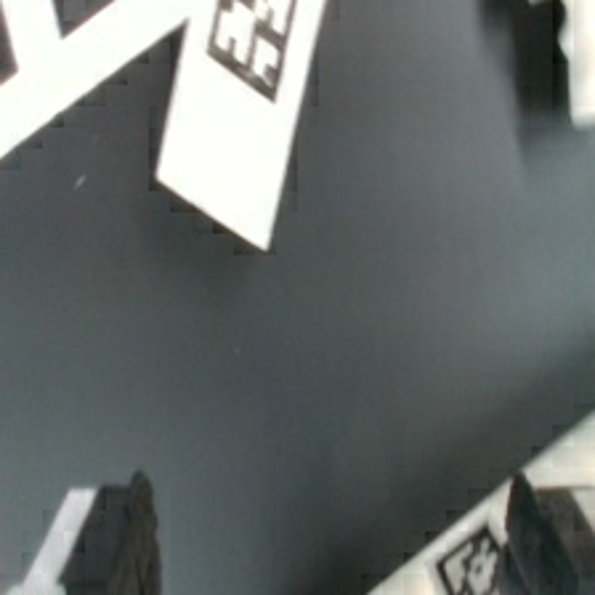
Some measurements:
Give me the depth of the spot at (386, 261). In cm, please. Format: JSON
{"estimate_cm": 14.5}
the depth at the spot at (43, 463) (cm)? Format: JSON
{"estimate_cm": 14.4}
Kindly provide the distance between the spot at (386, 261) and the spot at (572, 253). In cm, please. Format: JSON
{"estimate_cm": 6.6}
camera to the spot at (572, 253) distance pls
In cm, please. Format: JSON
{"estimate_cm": 14.8}
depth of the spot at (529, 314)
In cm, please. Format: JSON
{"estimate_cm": 14.9}
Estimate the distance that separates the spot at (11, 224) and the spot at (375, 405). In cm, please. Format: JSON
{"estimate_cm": 12.6}
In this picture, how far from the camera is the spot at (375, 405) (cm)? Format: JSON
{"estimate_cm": 14.8}
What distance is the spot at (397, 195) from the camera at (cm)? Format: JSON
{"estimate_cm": 14.3}
